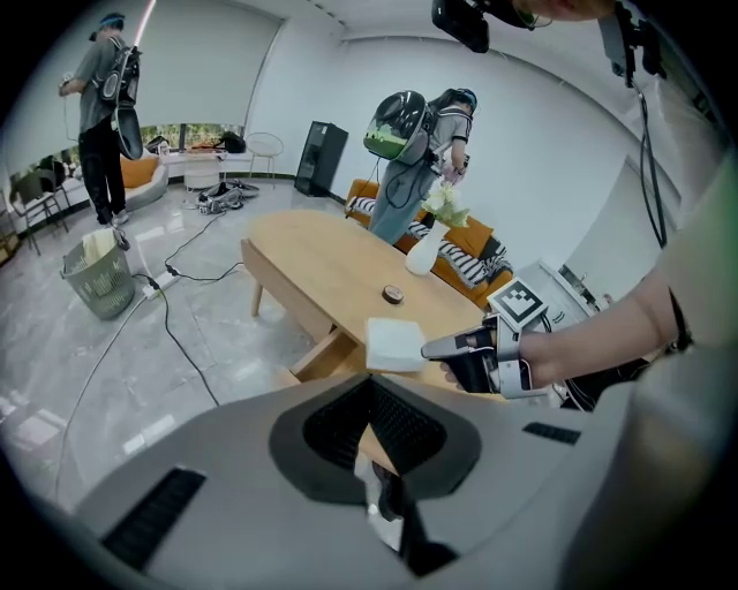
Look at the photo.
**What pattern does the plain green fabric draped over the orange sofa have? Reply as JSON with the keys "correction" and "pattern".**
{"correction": "The fabric on the sofa is not plain green; it is black and white.", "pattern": "stripes"}

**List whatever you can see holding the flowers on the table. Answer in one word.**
Vase

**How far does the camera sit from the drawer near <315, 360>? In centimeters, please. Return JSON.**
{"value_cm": 32.9}

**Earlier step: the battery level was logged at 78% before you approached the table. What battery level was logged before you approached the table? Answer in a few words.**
78%

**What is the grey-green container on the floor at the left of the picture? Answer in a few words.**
A plastic laundry basket

